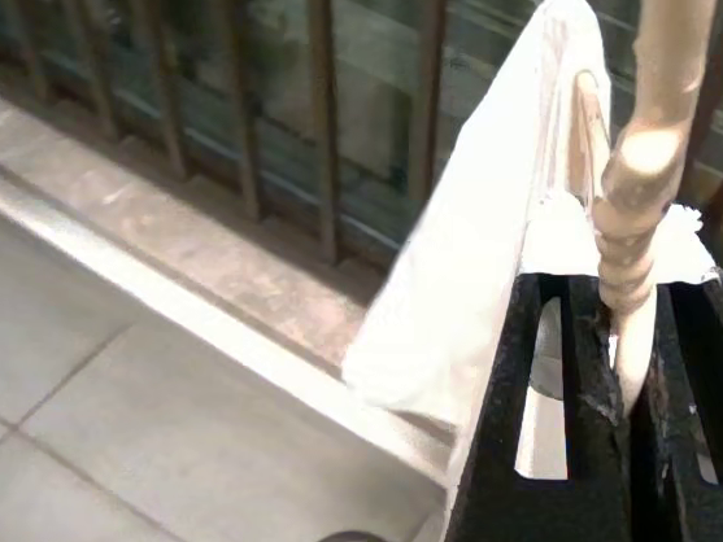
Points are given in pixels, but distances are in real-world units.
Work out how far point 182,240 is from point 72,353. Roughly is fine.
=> 0.3 meters
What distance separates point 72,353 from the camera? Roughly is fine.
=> 1.5 meters
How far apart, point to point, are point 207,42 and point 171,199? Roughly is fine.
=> 0.3 meters
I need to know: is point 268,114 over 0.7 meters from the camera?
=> yes
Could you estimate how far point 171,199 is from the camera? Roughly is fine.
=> 1.4 meters
